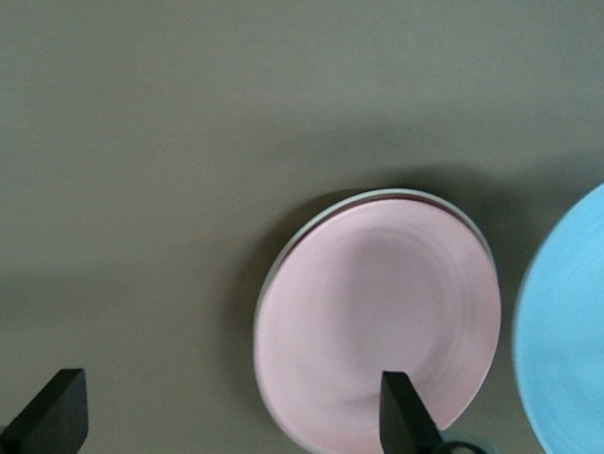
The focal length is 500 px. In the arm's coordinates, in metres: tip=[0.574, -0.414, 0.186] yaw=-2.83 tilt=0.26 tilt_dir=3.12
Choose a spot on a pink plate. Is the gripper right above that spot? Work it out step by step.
Pink plate: at (376, 324)
Spot straight below the gripper: (181, 256)
Gap right in the picture ≈ 0.140 m
Gap up in the picture ≈ -0.060 m
Picture right, in the arm's axes = (cos(yaw), sin(yaw)) = (cos(-2.83), sin(-2.83)) = (-0.952, -0.307)
Picture up, in the arm's axes = (-sin(yaw), cos(yaw)) = (0.307, -0.952)
Move = gap right × picture right + gap up × picture up = 0.140 × (-0.952, -0.307) + (-0.060) × (0.307, -0.952) = (-0.152, 0.014) m
New position = tip + move = (0.574, -0.414) + (-0.152, 0.014) = (0.422, -0.400) m
Distance to move = √((-0.152)² + 0.014²) = 0.153 m
Lined up (within 0.02 m)? 0.153 ≥ 0.02, so no
